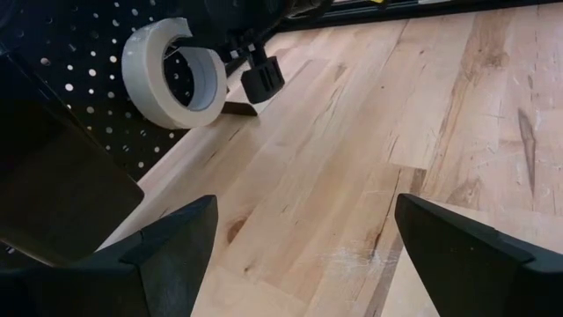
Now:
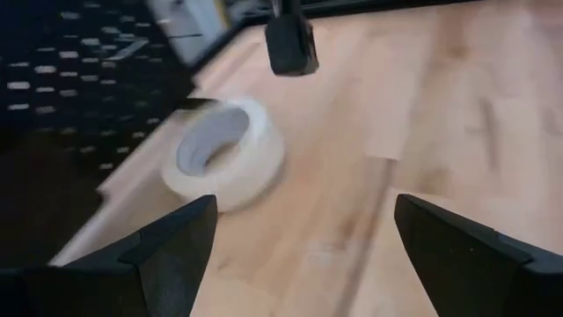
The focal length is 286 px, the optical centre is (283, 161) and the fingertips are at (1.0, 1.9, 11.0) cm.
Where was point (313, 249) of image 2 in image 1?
[339, 257]
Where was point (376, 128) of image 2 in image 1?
[405, 136]
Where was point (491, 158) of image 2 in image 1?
[527, 172]
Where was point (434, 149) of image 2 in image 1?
[466, 161]
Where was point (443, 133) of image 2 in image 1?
[477, 144]
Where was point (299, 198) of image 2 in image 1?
[324, 205]
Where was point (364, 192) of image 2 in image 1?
[391, 202]
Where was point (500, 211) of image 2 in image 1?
[538, 228]
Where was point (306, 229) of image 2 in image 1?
[332, 236]
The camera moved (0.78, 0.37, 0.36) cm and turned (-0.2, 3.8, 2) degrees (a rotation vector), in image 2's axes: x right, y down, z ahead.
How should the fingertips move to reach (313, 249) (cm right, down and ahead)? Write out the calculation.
Same point in image 1: (339, 257)
Lens distortion: small
Corrected for the turn = (339, 257) rotated by (0.2, -3.8, -2) degrees = (323, 253)
Parallax in x = 323 − 313 = 10 px
Pixels from centre = 323 − 283 = 40 px
Depth = (focal length × move right − pixels from centre × move ahead) / parallax = (286 × 0.78 − 40 × 0.36) / 10 = (223.08 − 14.4) / 10 = 208.68 / 10 = 20.9 cm
Right of the camera = (x − centre x) × depth / focal length = (313 − 283) × 20.9 / 286 = 2.2 cm
Down from the camera = (y − centre y) × depth / focal length = (249 − 161) × 20.9 / 286 = 6.4 cm
From the fingertips = (right, down, depth) − fingertips = (2.2, 6.4, 20.9) − (1.0, 1.9, 11.0) = (1.2, 4.5, 9.9) cm
Between the fingers? no
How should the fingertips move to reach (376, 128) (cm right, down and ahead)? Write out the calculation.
Same point in image 1: (405, 136)
Lens distortion: small
Corrected for the turn = (405, 136) rotated by (0.2, -3.8, -2) degrees = (382, 132)
Parallax in x = 382 − 376 = 6 px, too small to triangulate
Estimated depth ≈ 28.0 cm
Right of the camera = (x − centre x) × depth / focal length = (376 − 283) × 28.0 / 286 = 9.1 cm
Down from the camera = (y − centre y) × depth / focal length = (128 − 161) × 28.0 / 286 = -3.2 cm
From the fingertips = (right, down, depth) − fingertips = (9.1, -3.2, 28.0) − (1.0, 1.9, 11.0) = (8.1, -5.1, 17.0) cm
Between the fingers? no
